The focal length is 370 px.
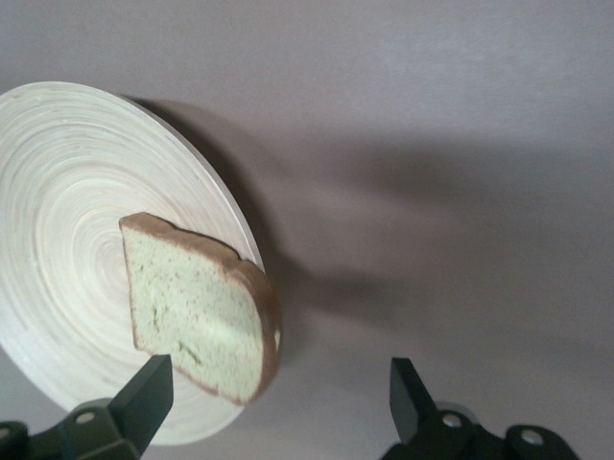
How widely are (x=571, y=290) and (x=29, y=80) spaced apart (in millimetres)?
420

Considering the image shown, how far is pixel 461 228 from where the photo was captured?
225 mm

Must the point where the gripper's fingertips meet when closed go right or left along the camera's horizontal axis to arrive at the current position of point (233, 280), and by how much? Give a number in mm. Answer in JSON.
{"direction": "left", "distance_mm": 37}

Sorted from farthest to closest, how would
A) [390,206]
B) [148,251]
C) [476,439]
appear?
1. [148,251]
2. [390,206]
3. [476,439]

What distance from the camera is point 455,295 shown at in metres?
0.238

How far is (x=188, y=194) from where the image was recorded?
10.02 inches

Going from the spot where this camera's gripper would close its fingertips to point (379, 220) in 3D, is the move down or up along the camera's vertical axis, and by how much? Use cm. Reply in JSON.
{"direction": "up", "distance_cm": 6.7}

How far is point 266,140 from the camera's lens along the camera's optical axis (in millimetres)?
249

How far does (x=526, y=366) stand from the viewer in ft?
0.776

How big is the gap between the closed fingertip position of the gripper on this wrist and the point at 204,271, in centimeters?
10.6

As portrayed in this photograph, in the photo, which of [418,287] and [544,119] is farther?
[418,287]

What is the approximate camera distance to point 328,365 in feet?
0.933

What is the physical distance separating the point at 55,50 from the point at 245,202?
7.50 inches

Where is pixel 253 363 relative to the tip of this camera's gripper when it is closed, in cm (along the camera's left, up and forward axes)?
(2.6, -2.9, 8.4)

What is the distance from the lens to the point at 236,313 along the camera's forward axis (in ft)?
0.794

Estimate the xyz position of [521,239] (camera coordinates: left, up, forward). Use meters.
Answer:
(-0.124, -0.004, 0.216)

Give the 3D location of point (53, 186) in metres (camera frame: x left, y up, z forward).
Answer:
(0.209, 0.037, 0.300)

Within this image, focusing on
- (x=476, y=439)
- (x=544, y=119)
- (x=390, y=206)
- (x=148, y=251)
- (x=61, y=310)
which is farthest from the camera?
(x=61, y=310)

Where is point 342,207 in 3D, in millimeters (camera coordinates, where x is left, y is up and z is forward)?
(-21, 16, 245)

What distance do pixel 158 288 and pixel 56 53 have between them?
0.198 m

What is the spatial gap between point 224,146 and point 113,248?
0.134 meters

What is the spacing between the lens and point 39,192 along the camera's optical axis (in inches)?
11.99

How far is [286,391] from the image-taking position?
0.305m

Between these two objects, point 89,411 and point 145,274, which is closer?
point 89,411

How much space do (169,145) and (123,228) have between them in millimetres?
76

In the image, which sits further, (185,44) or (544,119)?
(185,44)

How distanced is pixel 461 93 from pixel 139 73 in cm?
21.8
